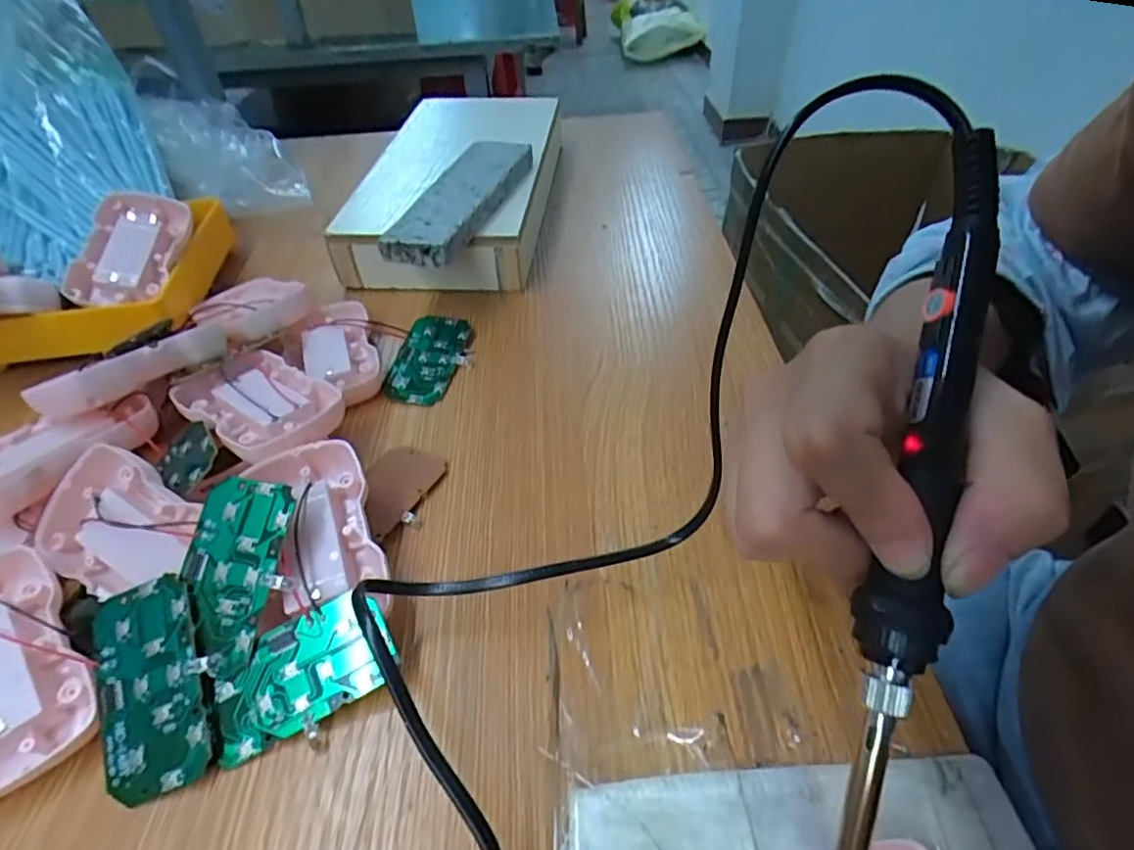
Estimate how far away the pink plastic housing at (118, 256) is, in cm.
38.7
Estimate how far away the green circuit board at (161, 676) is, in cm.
22.1
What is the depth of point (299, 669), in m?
0.224
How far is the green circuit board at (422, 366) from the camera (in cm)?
36.9
